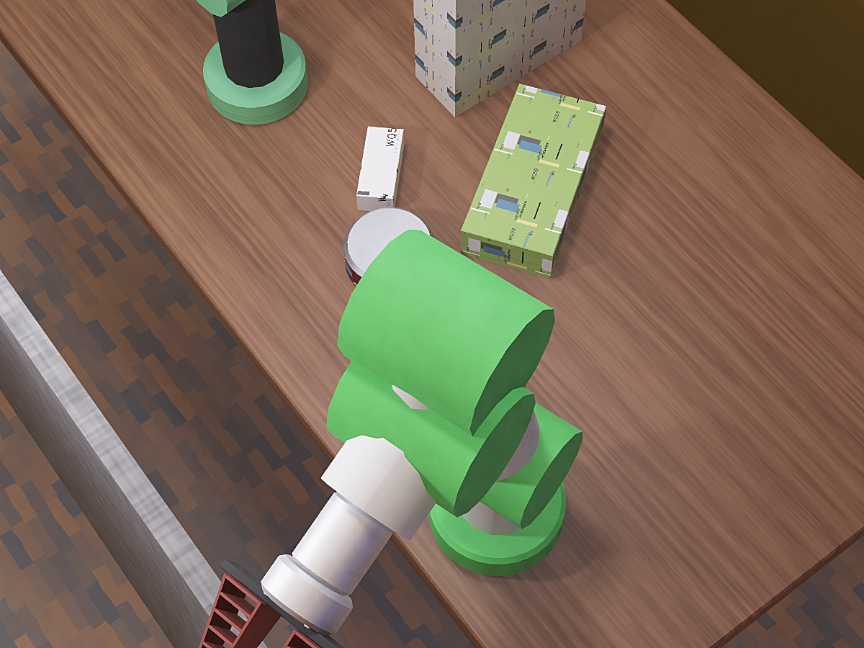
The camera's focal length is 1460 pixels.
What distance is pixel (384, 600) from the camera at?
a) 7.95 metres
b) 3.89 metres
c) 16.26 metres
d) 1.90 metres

d) 1.90 metres

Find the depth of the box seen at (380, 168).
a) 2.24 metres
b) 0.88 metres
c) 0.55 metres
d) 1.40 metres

d) 1.40 metres

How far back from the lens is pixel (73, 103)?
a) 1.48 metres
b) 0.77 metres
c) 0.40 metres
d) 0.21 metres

a) 1.48 metres

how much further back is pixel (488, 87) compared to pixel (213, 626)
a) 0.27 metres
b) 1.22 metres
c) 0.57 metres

c) 0.57 metres

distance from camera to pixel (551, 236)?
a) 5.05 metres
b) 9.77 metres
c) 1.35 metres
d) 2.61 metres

c) 1.35 metres

